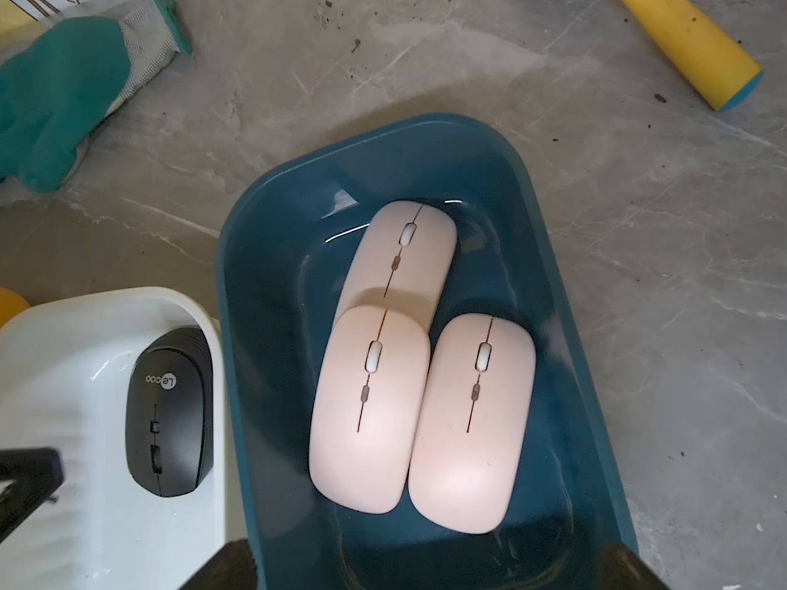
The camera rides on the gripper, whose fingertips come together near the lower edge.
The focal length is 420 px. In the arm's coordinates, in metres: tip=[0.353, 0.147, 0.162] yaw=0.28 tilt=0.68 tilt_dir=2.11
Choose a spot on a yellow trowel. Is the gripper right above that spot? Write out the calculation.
Yellow trowel: pixel (672, 22)
Spot straight below the gripper: (463, 479)
Gap right in the image ~ 0.122 m
Gap up in the image ~ 0.235 m
Image right, in the arm's axes = (cos(yaw), sin(yaw)) = (cos(0.28), sin(0.28)) = (0.961, 0.276)
Image up, in the arm's axes = (-sin(yaw), cos(yaw)) = (-0.276, 0.961)
Move = gap right * image right + gap up * image up = 0.122 * (0.961, 0.276) + 0.235 * (-0.276, 0.961) = (0.052, 0.260) m
Target = tip + move = (0.353, 0.147) + (0.052, 0.260) = (0.405, 0.407) m
Length of the move = sqrt(0.052**2 + 0.260**2) = 0.265 m
Lined up (within 0.02 m)? 0.265 >= 0.02, so no
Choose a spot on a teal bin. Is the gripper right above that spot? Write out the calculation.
Teal bin: pixel (517, 165)
Spot straight below the gripper: (463, 479)
Gap right in the image ~ 0.031 m
Gap up in the image ~ 0.138 m
Image right, in the arm's axes = (cos(yaw), sin(yaw)) = (cos(0.28), sin(0.28)) = (0.961, 0.276)
Image up, in the arm's axes = (-sin(yaw), cos(yaw)) = (-0.276, 0.961)
Move = gap right * image right + gap up * image up = 0.031 * (0.961, 0.276) + 0.138 * (-0.276, 0.961) = (-0.008, 0.141) m
Target = tip + move = (0.353, 0.147) + (-0.008, 0.141) = (0.345, 0.288) m
Length of the move = sqrt((-0.008)**2 + 0.141**2) = 0.141 m
Lined up (within 0.02 m)? 0.141 >= 0.02, so no
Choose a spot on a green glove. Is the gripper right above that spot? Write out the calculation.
Green glove: pixel (45, 101)
Spot straight below the gripper: (463, 479)
Gap right in the image ~ -0.312 m
Gap up in the image ~ 0.246 m
Image right, in the arm's axes = (cos(yaw), sin(yaw)) = (cos(0.28), sin(0.28)) = (0.961, 0.276)
Image up, in the arm's axes = (-sin(yaw), cos(yaw)) = (-0.276, 0.961)
Move = gap right * image right + gap up * image up = -0.312 * (0.961, 0.276) + 0.246 * (-0.276, 0.961) = (-0.368, 0.150) m
Target = tip + move = (0.353, 0.147) + (-0.368, 0.150) = (-0.015, 0.297) m
Length of the move = sqrt((-0.368)**2 + 0.150**2) = 0.397 m
Lined up (within 0.02 m)? 0.397 >= 0.02, so no
